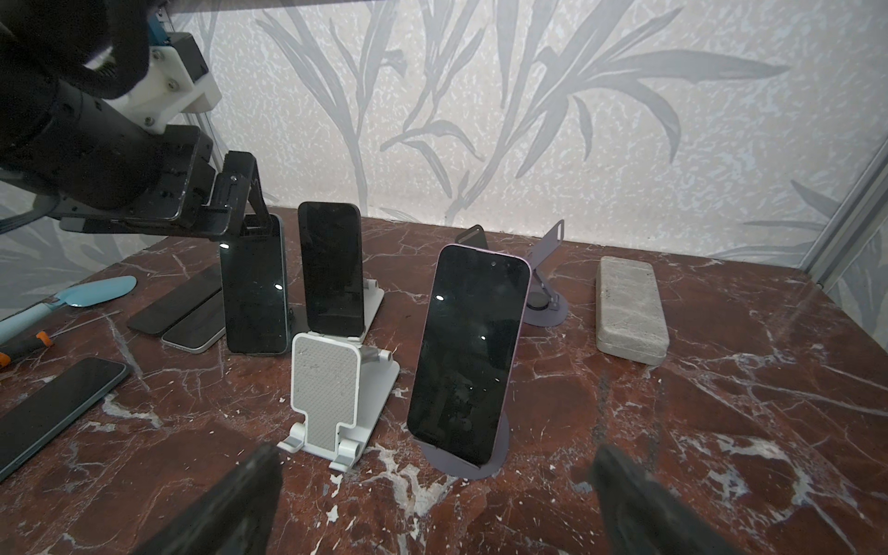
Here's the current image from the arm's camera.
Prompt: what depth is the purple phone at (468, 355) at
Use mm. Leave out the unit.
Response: 230

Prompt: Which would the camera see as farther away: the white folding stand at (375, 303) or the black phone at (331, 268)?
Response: white folding stand

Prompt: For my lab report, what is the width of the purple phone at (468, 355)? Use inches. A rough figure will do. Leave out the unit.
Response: 3

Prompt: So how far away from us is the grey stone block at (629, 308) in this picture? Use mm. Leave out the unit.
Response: 369

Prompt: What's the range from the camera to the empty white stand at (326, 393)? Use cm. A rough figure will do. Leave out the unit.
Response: 26

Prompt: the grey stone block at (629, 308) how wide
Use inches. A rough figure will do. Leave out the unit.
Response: 3

